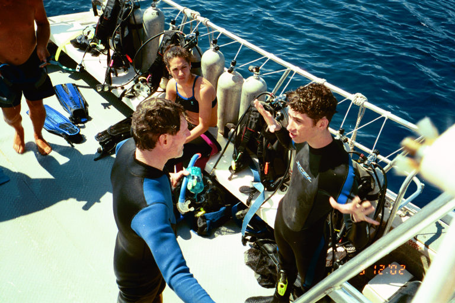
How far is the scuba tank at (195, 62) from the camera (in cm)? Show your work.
Edges: (196, 45), (196, 74)
Actual span ≈ 33.0 cm
Apparent span = 74 - 45 = 29 px
Focal length ≈ 350 px
Depth = focal length · actual span / apparent span = 350 · 33.0 / 29 = 398.3 cm
